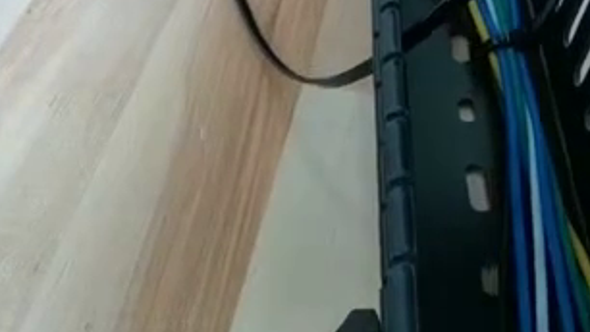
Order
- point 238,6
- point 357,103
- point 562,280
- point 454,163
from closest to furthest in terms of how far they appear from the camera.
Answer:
point 562,280, point 454,163, point 357,103, point 238,6

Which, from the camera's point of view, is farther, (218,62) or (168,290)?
(218,62)

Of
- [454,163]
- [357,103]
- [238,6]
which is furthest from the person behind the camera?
[238,6]

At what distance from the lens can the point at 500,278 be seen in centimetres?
14.0

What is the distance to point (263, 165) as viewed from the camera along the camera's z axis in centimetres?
16.8

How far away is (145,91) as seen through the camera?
0.610 feet

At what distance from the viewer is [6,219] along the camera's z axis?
16.2 centimetres

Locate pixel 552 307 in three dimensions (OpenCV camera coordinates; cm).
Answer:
(5.7, 3.1, 13.3)

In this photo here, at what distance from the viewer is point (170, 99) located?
0.18m

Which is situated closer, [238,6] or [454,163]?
[454,163]

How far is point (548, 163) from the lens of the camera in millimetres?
154

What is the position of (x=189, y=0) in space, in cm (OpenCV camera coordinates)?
(-3.3, -5.2, 20.9)

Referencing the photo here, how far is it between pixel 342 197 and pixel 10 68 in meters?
0.11

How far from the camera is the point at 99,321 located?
0.14m

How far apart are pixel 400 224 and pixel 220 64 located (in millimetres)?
104

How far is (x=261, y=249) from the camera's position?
0.501 feet

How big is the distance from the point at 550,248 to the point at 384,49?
60 mm

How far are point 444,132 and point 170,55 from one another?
8.6cm

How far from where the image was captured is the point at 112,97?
18.6 cm

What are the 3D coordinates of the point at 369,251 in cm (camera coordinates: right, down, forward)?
(1.8, 2.1, 15.1)

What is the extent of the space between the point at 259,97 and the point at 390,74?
0.213 ft

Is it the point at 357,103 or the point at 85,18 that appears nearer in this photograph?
the point at 357,103
